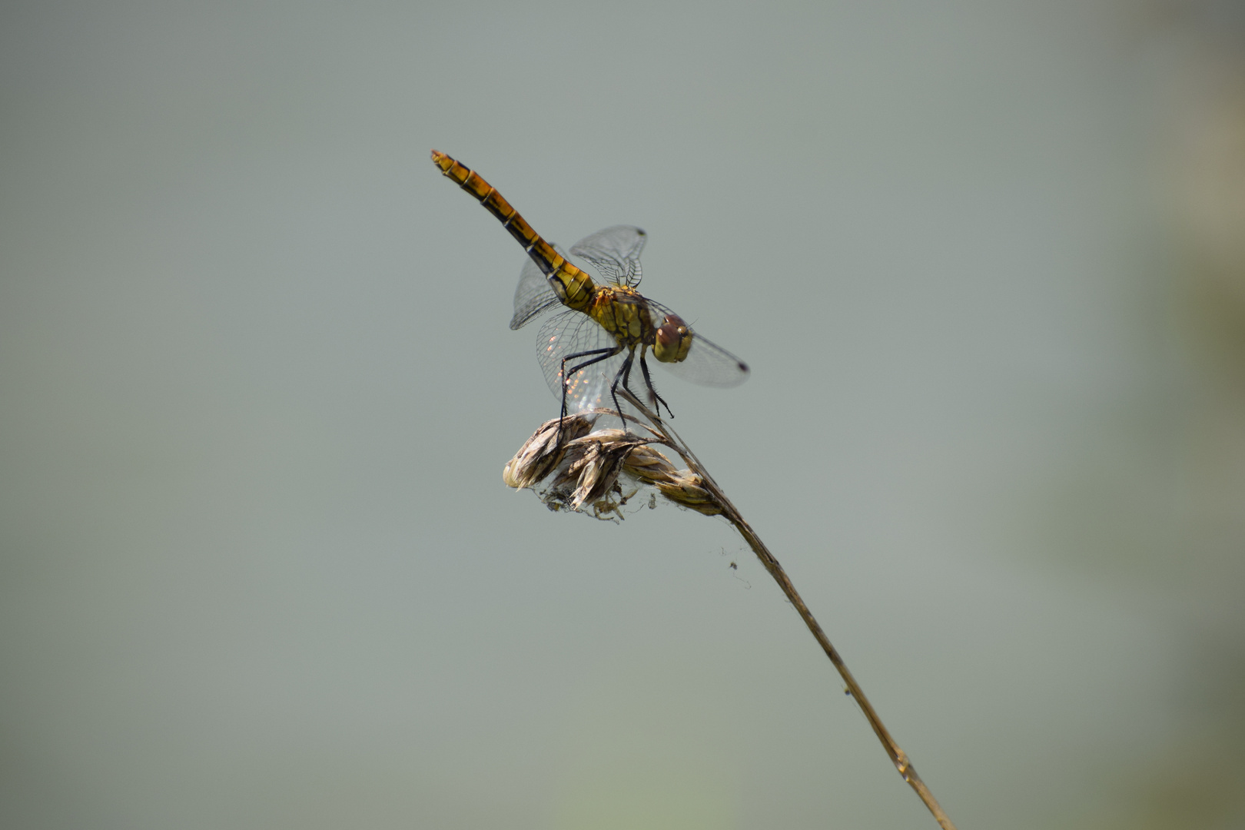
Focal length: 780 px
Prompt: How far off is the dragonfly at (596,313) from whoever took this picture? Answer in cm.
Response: Roughly 8.4 cm

